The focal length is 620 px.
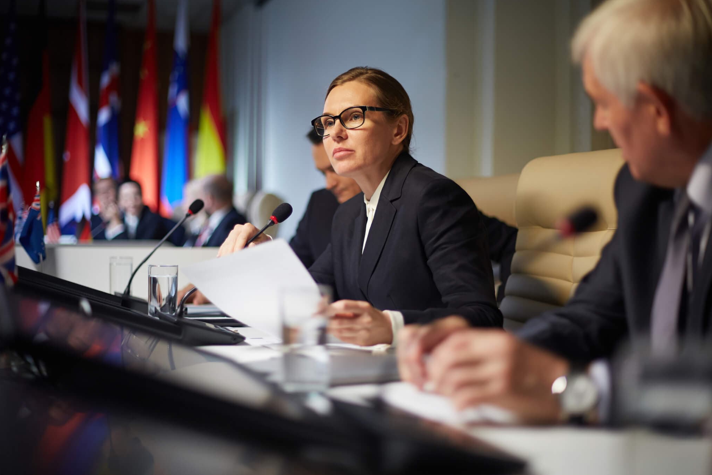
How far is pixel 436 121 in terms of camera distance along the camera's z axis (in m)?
3.73

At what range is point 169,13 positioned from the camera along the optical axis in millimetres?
8045

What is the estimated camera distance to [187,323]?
103cm

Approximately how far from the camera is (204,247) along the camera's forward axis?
2.98m

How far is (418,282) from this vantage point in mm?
1485

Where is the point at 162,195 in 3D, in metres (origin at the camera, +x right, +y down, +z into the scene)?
(-2.32, -0.50, 7.46)

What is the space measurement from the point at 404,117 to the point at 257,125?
6.23 m

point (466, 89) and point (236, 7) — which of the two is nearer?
point (466, 89)

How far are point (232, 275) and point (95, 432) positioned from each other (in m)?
0.45

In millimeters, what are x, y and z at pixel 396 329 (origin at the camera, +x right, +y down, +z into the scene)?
(66, 150, 1016)

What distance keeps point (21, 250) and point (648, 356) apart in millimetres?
2665

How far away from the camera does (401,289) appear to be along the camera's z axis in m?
1.49

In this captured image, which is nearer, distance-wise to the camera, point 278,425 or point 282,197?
point 278,425

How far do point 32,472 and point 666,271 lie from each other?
73cm

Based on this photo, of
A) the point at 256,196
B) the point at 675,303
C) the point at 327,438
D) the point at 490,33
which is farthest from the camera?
the point at 256,196

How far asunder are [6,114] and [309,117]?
2.78 m

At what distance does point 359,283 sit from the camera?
158cm

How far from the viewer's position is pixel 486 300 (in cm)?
126

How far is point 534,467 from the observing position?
45 centimetres

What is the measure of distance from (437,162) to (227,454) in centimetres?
333

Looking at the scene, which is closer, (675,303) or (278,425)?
(278,425)

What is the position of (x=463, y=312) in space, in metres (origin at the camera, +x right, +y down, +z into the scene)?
(0.21, 0.14, 1.18)

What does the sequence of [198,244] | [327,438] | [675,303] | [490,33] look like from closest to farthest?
[327,438]
[675,303]
[490,33]
[198,244]
